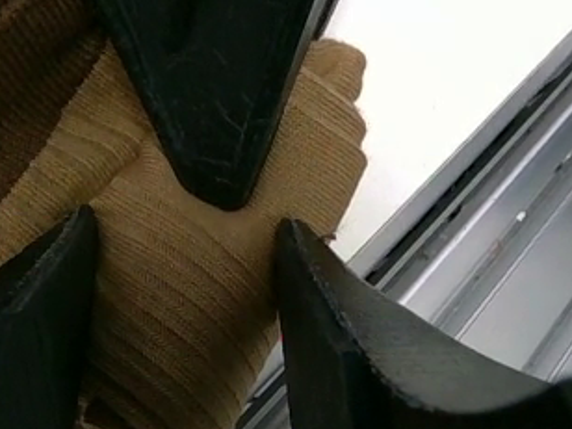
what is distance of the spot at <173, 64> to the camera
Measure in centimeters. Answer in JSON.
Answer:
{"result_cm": 13.6}
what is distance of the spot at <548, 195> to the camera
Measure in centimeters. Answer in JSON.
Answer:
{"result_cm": 23.5}
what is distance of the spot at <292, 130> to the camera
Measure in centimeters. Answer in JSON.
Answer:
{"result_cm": 15.1}
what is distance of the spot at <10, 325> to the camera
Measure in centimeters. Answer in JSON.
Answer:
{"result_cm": 8.8}
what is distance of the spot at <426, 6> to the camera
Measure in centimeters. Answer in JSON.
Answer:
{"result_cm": 23.1}
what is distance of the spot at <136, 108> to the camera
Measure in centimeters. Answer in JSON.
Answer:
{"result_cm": 14.7}
